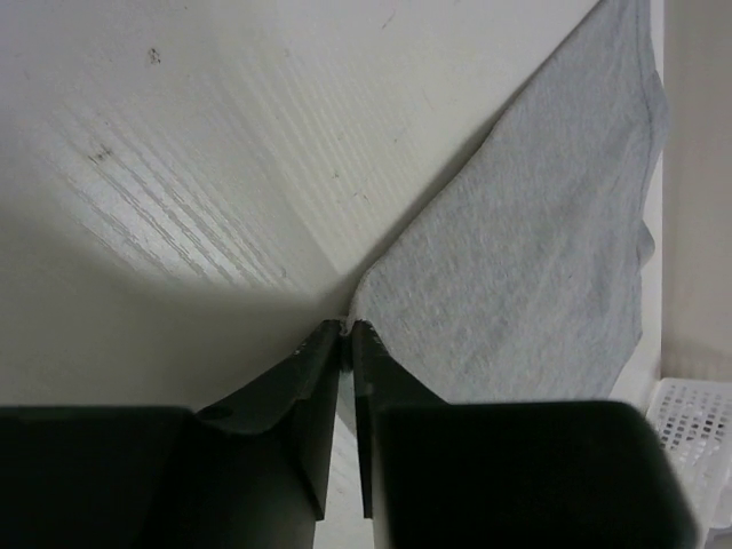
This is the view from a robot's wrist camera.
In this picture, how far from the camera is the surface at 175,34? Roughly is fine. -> Approximately 10cm
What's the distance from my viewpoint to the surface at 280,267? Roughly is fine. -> Approximately 13cm
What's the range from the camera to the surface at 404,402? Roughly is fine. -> Approximately 8cm
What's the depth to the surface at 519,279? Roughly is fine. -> Approximately 24cm
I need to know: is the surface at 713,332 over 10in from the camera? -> Yes
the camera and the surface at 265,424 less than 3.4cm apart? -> No
